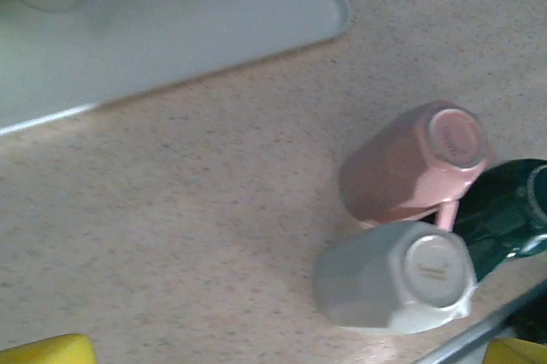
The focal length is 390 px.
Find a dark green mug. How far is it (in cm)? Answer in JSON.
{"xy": [521, 208], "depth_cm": 27.2}
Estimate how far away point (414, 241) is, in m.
0.24
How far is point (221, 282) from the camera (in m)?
0.31
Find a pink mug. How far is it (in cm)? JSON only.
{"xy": [413, 172], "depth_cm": 27.0}
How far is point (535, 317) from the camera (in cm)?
37.2
